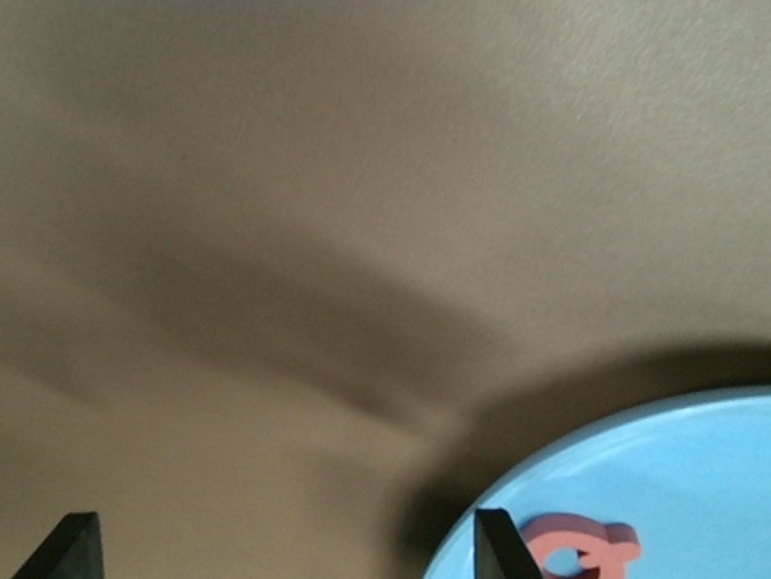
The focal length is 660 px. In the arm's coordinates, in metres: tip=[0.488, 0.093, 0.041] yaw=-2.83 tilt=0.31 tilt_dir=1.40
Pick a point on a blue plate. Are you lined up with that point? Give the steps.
Blue plate: pixel (742, 487)
Where the gripper would land: (316, 420)
Gap right in the image ≈ 0.126 m
Gap up in the image ≈ -0.011 m
Image right, in the arm's axes = (cos(yaw), sin(yaw)) = (cos(-2.83), sin(-2.83)) = (-0.952, -0.307)
Image up, in the arm's axes = (-sin(yaw), cos(yaw)) = (0.307, -0.952)
Move = gap right × image right + gap up × image up = 0.126 × (-0.952, -0.307) + (-0.011) × (0.307, -0.952) = (-0.123, -0.028) m
Target = tip + move = (0.488, 0.093) + (-0.123, -0.028) = (0.365, 0.065) m
Length of the move = √((-0.123)² + (-0.028)²) = 0.126 m
Lined up (within 0.02 m)? 0.126 ≥ 0.02, so no
